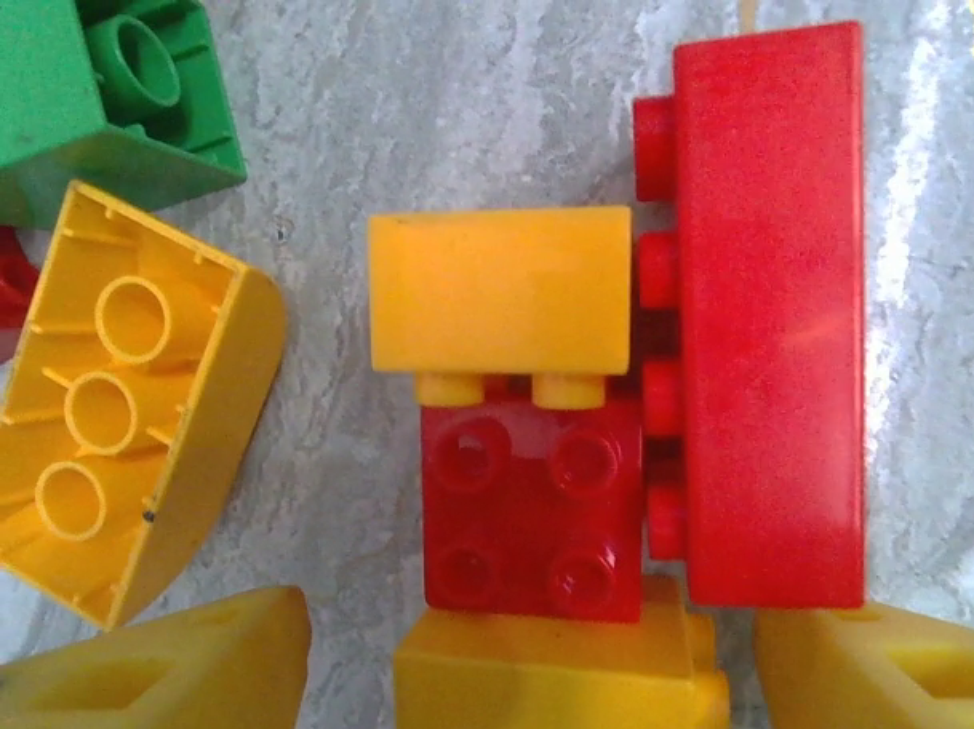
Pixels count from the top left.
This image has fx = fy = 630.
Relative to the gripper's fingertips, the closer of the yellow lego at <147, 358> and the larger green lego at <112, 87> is the yellow lego.
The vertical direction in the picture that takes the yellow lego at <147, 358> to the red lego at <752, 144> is up.
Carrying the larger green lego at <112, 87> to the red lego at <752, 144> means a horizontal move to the right in the frame.
